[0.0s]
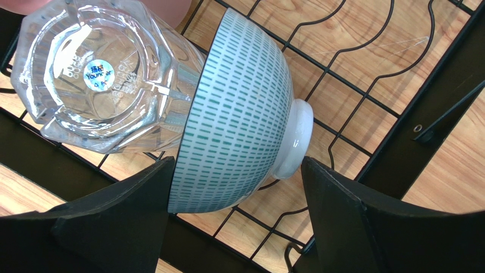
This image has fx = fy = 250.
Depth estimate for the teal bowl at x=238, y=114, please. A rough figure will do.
roughly 0.10 meters
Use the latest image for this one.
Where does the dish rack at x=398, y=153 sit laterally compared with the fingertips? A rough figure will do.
0.11 meters right
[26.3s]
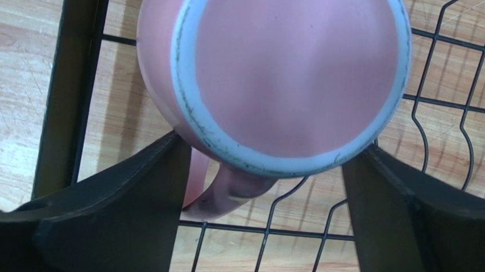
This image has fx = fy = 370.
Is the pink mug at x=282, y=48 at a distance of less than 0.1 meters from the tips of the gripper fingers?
yes
